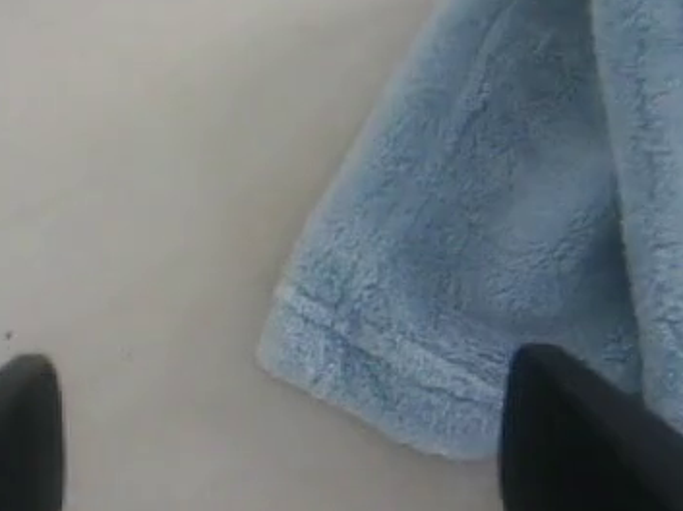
> Teleop check — nudging the hand 5 centimeters forward, would it still be short of the towel near column 629, row 159?
1. No 2. Yes
2
> Up or down, and how much, to bring the fingers in line with the towel near column 629, row 159 in the wrist camera picture?
0.5 centimeters up
> In image terms, is the towel near column 629, row 159 left of the end effector?
1. Yes 2. No
2
